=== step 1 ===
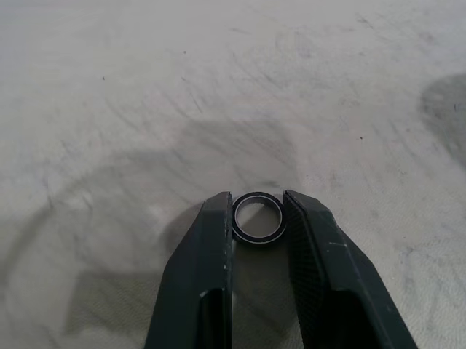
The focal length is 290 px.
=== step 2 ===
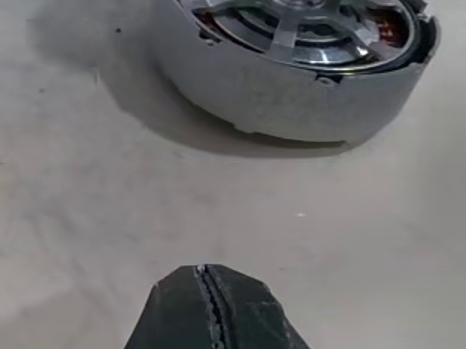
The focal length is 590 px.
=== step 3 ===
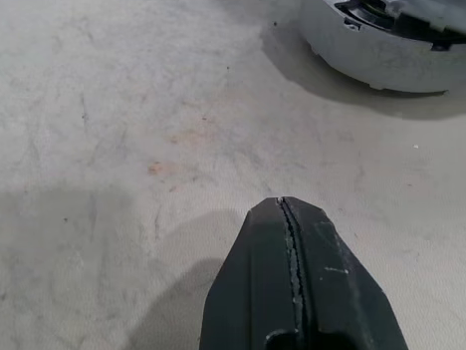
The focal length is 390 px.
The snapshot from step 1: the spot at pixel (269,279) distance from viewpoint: 88 millimeters.
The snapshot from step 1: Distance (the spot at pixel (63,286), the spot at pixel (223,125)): 86 millimeters.
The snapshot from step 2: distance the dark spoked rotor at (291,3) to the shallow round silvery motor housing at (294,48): 19 millimeters.
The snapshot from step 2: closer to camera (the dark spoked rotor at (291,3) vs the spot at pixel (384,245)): The spot at pixel (384,245).
